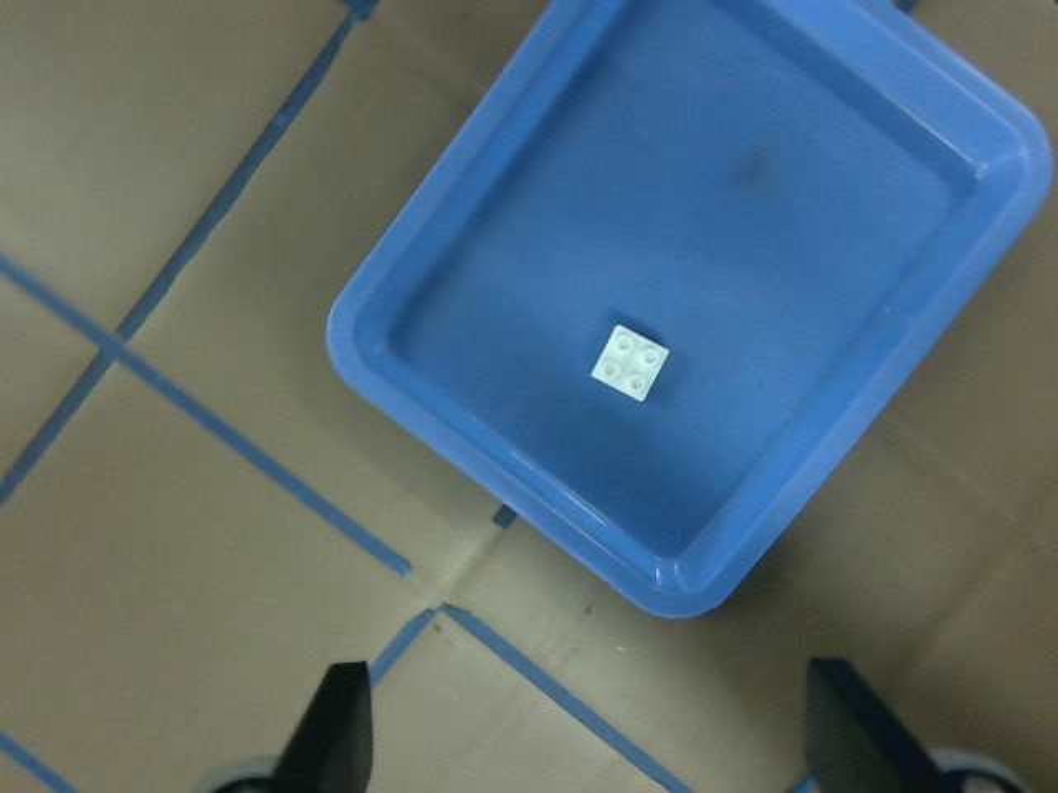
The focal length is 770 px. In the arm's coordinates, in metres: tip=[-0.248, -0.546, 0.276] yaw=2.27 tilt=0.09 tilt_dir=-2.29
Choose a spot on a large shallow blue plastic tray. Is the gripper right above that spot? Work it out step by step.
Large shallow blue plastic tray: pixel (772, 185)
Where the gripper would land: (566, 489)
Error right in the picture ≈ 0.119 m
Error up in the picture ≈ 0.169 m
Picture right, in the arm's axes = (cos(yaw), sin(yaw)) = (cos(2.27), sin(2.27)) = (-0.644, 0.765)
Picture up, in the arm's axes = (-sin(yaw), cos(yaw)) = (-0.765, -0.644)
Move = error right · picture right + error up · picture up = 0.119 · (-0.644, 0.765) + 0.169 · (-0.765, -0.644) = (-0.206, -0.018) m
Goal = tip + move = (-0.248, -0.546) + (-0.206, -0.018) = (-0.454, -0.564) m
Length of the move = √((-0.206)² + (-0.018)²) = 0.207 m
Lined up (within 0.02 m)? 0.207 ≥ 0.02, so no
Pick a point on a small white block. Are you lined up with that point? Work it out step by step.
Small white block: pixel (630, 362)
Where the gripper would land: (566, 489)
Error right in the picture ≈ 0.036 m
Error up in the picture ≈ 0.072 m
Picture right, in the arm's axes = (cos(yaw), sin(yaw)) = (cos(2.27), sin(2.27)) = (-0.644, 0.765)
Picture up, in the arm's axes = (-sin(yaw), cos(yaw)) = (-0.765, -0.644)
Move = error right · picture right + error up · picture up = 0.036 · (-0.644, 0.765) + 0.072 · (-0.765, -0.644) = (-0.078, -0.019) m
Goal = tip + move = (-0.248, -0.546) + (-0.078, -0.019) = (-0.326, -0.565) m
Length of the move = √((-0.078)² + (-0.019)²) = 0.080 m
Lined up (within 0.02 m)? 0.080 ≥ 0.02, so no
